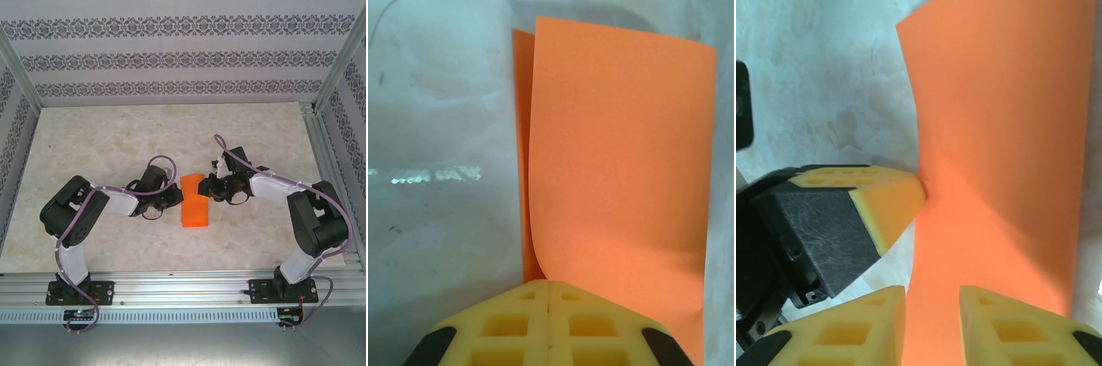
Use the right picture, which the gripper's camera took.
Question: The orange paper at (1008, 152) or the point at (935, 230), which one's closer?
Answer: The orange paper at (1008, 152).

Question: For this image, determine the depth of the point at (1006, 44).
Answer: About 11.1 cm.

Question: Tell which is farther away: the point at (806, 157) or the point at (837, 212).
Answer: The point at (806, 157).

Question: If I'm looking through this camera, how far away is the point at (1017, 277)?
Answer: About 12.8 cm.

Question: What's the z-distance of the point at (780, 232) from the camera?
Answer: About 13.2 cm.

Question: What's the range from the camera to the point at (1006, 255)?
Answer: About 13.0 cm.

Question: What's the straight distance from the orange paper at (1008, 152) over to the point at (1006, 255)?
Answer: About 4.5 cm.

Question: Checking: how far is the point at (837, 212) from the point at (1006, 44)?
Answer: About 9.5 cm.

